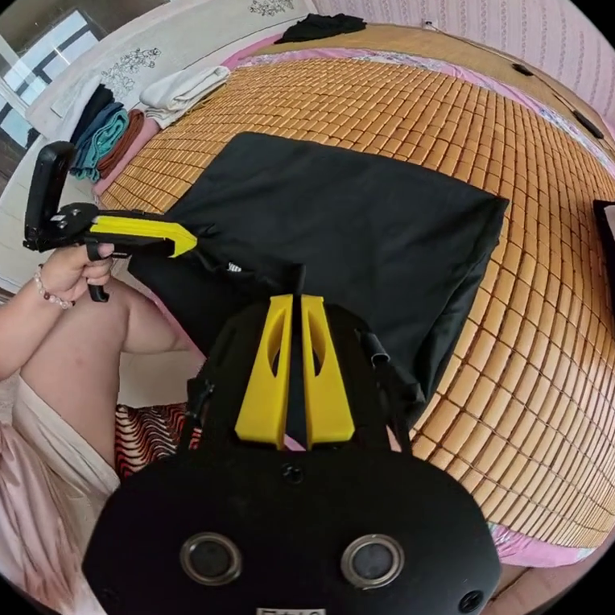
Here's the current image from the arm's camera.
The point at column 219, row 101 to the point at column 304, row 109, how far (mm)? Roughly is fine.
353
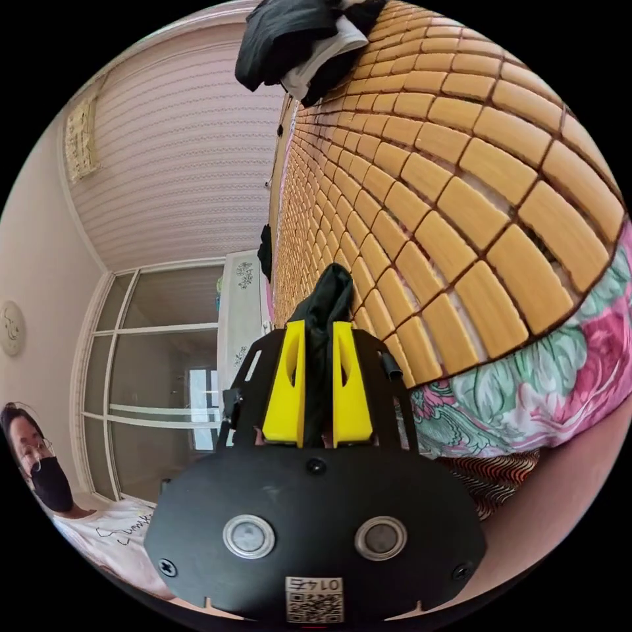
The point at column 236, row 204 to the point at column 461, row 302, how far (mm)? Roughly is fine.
2000
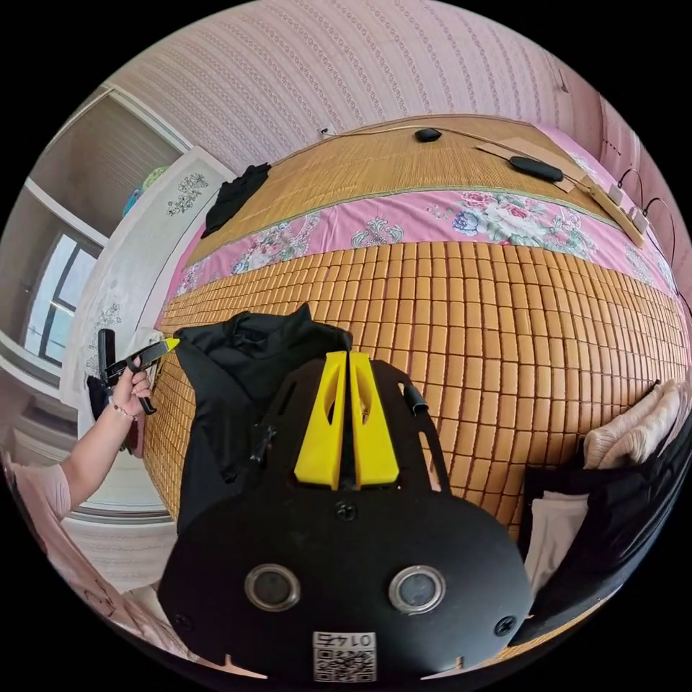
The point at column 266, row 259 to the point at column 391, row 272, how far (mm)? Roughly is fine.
346
